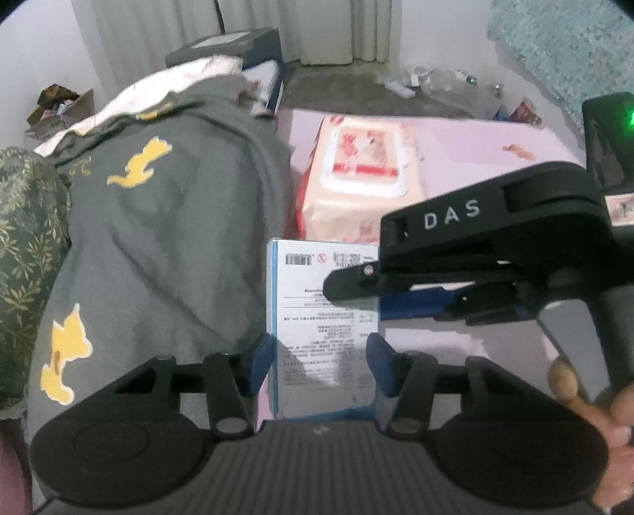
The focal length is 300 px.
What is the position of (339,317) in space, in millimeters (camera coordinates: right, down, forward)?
(11, 25, 157)

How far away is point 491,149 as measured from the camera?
359 mm

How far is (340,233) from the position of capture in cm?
24.2

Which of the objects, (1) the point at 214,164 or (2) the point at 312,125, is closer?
(1) the point at 214,164

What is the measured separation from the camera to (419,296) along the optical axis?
0.566 ft

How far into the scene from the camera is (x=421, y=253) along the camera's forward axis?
0.098m

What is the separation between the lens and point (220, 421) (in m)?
0.061

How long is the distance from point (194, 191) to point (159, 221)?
4.1cm

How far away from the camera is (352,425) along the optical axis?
2.40 inches

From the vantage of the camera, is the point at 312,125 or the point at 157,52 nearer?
the point at 312,125

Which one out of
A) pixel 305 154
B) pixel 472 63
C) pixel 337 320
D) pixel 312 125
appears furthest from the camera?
pixel 472 63

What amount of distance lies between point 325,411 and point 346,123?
0.285 m

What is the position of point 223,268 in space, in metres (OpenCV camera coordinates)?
(-0.068, -0.002, 0.200)

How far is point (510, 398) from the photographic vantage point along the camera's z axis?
6.2 centimetres

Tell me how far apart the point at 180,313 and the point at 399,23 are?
1.980 meters

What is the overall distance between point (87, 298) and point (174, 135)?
0.623 feet

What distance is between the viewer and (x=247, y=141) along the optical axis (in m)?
0.259

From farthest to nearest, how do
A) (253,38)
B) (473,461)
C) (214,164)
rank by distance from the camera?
(253,38), (214,164), (473,461)

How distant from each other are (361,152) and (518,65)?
162.3cm

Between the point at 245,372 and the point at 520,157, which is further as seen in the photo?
the point at 520,157

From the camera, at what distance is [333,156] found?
10.46 inches

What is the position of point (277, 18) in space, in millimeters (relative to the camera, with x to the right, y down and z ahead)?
(-270, -1641, 1379)

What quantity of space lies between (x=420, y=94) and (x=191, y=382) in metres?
1.785
